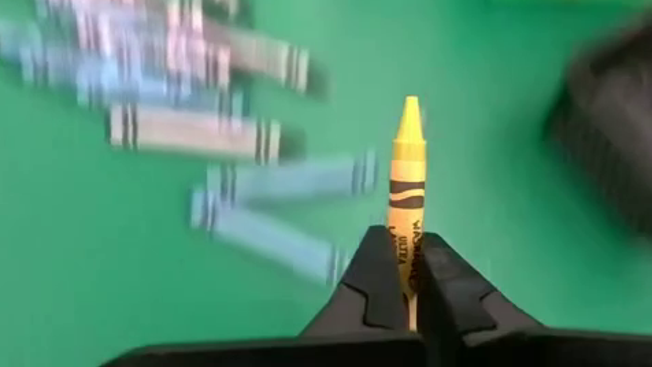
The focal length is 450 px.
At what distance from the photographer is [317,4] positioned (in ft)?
0.83

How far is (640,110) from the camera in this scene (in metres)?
0.24

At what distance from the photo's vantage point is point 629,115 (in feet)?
0.79

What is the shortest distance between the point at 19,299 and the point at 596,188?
265 mm

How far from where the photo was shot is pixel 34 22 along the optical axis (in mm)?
232

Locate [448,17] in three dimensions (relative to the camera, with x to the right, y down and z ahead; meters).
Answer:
(0.073, -0.099, 0.259)

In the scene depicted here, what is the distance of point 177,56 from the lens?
229 millimetres

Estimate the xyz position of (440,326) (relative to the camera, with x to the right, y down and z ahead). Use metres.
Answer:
(0.019, 0.023, 0.072)

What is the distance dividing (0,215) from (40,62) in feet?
0.25

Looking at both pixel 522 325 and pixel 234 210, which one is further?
pixel 234 210

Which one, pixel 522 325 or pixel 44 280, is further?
pixel 44 280

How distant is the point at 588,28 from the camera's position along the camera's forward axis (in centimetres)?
26.7

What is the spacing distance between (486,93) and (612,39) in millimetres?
66

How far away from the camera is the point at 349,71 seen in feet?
0.78

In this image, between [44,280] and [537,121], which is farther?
[537,121]

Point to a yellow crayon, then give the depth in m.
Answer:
(407, 191), 0.099 m

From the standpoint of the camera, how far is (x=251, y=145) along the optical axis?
21.7 centimetres

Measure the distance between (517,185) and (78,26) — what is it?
9.29 inches
